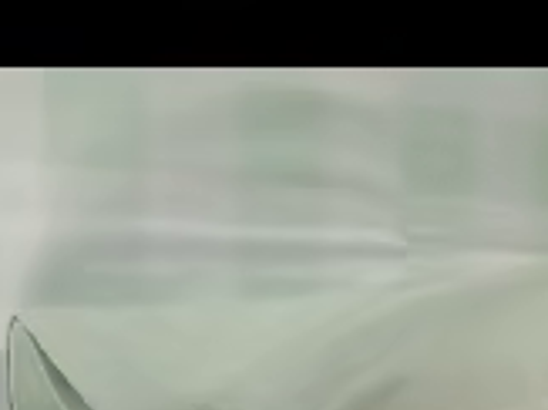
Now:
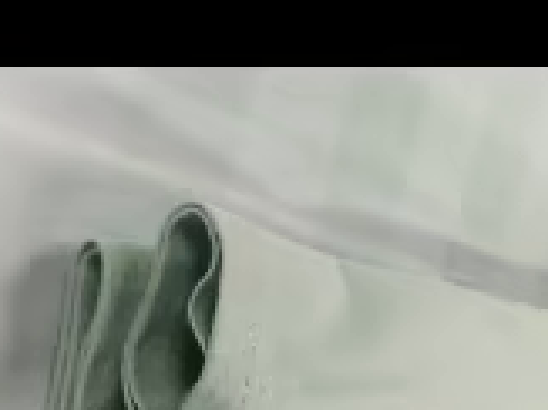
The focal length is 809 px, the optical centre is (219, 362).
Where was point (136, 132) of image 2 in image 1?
[50, 203]
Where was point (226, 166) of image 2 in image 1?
[136, 205]
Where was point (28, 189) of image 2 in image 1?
out of view
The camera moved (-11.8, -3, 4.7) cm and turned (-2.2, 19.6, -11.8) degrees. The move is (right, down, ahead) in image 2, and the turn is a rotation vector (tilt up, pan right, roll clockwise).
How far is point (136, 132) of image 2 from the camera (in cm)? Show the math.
Same point in image 1: (50, 203)
Lens distortion: small
With the camera's turn undone = (50, 203) rotated by (2.2, -19.6, 11.8) degrees = (-228, 79)
Parallax in x = -228 − 136 = -364 px
Pixels from centre = -228 − 219 = -447 px
Depth = (focal length × move right − pixels from centre × move ahead) / parallax = (809 × (-11.8) − (-447) × 4.7) / (-364) = (-9546.2 − (-2100.9)) / (-364) = -7445.3 / (-364) = 20.5 cm
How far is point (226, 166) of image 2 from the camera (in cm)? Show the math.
Same point in image 1: (136, 205)
Lens distortion: small
With the camera's turn undone = (136, 205) rotated by (2.2, -19.6, 11.8) degrees = (-123, 110)
Parallax in x = -123 − 226 = -349 px
Pixels from centre = -123 − 219 = -342 px
Depth = (focal length × move right − pixels from centre × move ahead) / parallax = (809 × (-11.8) − (-342) × 4.7) / (-349) = (-9546.2 − (-1607.4)) / (-349) = -7938.8 / (-349) = 22.7 cm
